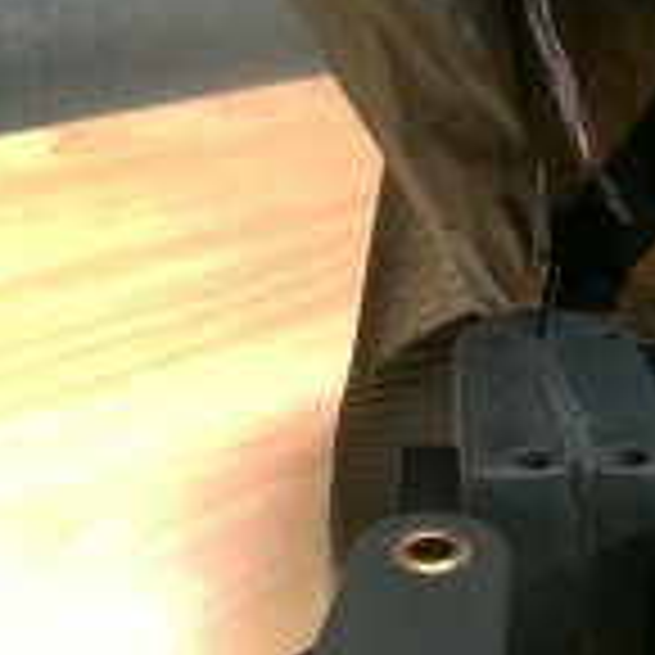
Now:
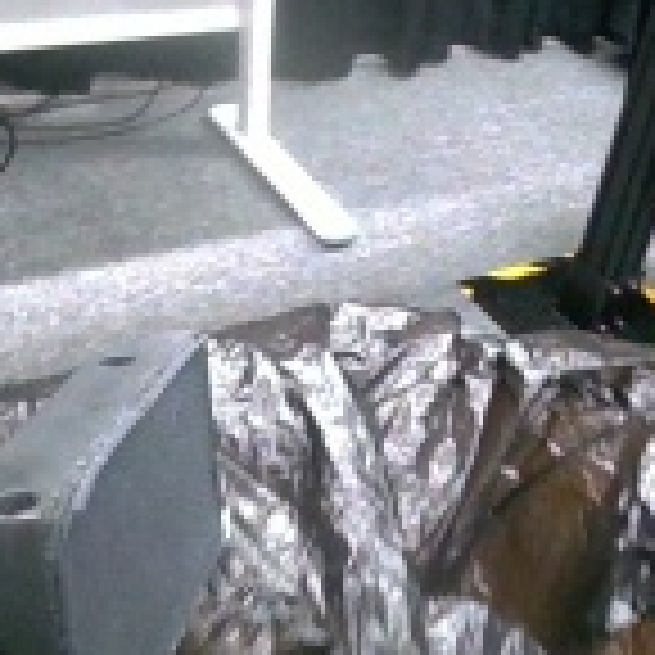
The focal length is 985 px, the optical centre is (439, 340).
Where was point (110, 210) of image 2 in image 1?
out of view
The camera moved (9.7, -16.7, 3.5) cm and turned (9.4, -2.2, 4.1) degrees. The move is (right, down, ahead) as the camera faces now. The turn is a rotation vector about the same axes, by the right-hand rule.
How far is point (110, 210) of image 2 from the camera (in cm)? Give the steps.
Same point in image 1: out of view, so can't triangulate
Estimated depth: about 168.2 cm
